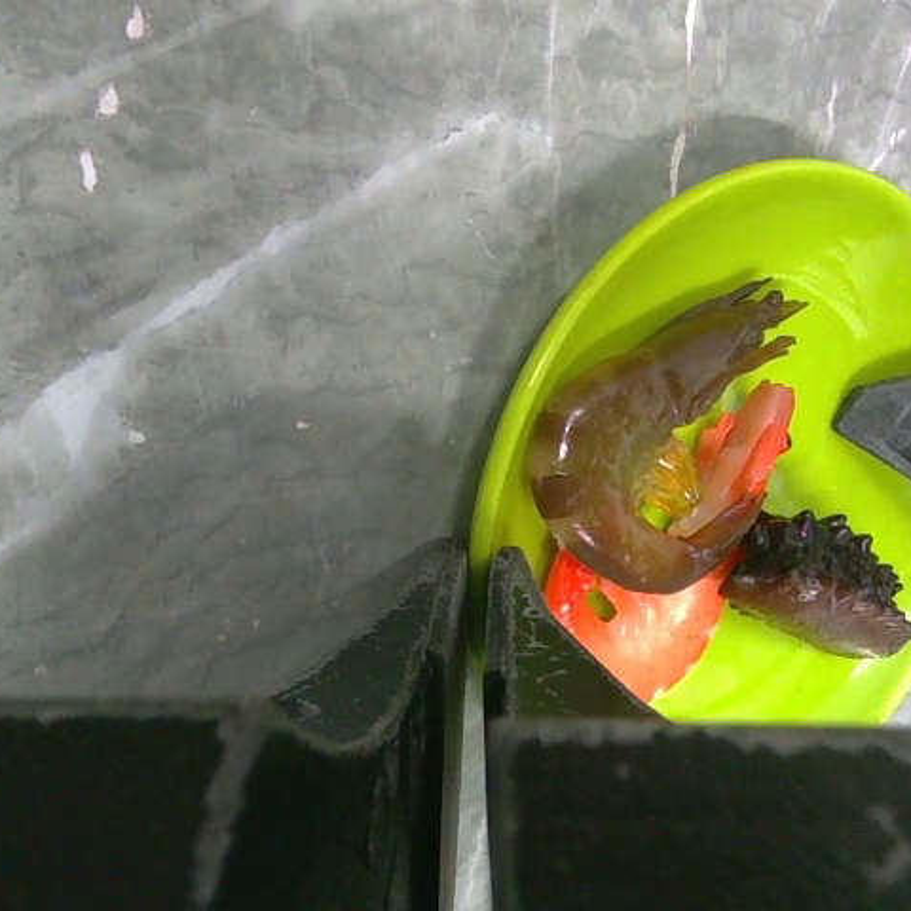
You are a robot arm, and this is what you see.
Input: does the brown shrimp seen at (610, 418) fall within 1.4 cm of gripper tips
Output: No.
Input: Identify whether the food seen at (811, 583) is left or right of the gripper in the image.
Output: Right.
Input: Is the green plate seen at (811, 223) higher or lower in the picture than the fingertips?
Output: Higher.
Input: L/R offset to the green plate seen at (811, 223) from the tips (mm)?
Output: Right by 67 mm.
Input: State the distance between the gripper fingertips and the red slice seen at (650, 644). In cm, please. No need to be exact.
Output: 4 cm.
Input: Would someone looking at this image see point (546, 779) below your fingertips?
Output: Yes.
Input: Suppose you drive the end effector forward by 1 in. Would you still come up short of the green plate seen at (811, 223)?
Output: Yes.
